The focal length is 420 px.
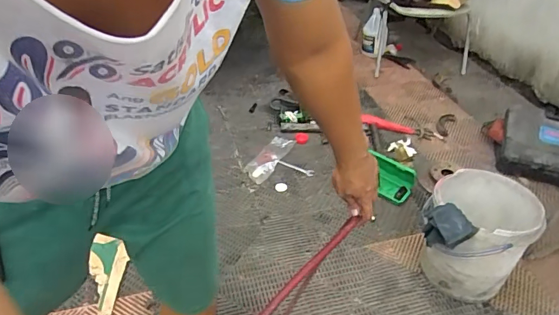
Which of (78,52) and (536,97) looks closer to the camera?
(78,52)

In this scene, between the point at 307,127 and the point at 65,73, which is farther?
the point at 307,127

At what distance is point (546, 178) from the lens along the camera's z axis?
168.8 centimetres

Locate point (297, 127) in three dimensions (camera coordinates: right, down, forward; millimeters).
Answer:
(88, -143, 1992)

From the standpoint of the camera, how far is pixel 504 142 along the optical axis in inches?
70.70

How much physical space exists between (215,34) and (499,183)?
127.1 cm

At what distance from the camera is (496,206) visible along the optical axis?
138.0 centimetres

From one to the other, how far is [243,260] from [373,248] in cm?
45.2

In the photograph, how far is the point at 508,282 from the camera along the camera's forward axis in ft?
4.515

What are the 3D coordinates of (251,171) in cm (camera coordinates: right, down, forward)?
(-12.0, 5.8, 176.9)

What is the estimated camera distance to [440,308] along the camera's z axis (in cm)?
128.2

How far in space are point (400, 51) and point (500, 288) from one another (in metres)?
1.660

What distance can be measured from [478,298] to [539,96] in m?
1.451

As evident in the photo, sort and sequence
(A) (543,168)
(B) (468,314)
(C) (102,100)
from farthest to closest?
1. (A) (543,168)
2. (B) (468,314)
3. (C) (102,100)

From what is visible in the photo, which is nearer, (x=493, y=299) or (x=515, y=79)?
(x=493, y=299)

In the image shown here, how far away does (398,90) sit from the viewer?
2328 millimetres

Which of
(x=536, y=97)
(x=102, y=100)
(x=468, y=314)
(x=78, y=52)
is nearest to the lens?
(x=78, y=52)

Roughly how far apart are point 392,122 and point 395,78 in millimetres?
432

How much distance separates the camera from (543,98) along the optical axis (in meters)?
2.225

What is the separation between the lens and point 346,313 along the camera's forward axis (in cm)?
127.7

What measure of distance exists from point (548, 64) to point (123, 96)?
8.177 ft

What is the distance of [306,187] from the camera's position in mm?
1730

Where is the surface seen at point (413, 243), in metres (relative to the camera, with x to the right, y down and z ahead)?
(0.471, 0.304, 1.477)
